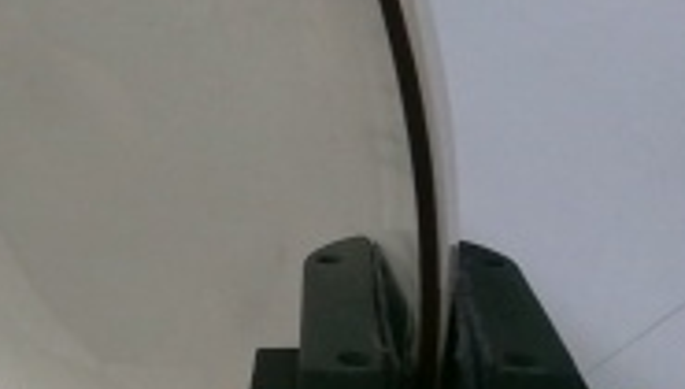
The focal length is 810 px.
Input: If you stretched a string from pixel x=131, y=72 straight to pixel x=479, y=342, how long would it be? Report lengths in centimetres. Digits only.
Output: 8.8
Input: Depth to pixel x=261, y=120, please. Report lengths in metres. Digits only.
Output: 0.123
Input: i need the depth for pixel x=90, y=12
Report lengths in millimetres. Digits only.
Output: 144
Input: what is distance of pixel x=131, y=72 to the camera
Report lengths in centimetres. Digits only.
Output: 14.3
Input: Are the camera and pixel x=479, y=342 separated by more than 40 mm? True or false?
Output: true
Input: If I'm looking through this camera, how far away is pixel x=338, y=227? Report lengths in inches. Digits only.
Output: 4.6
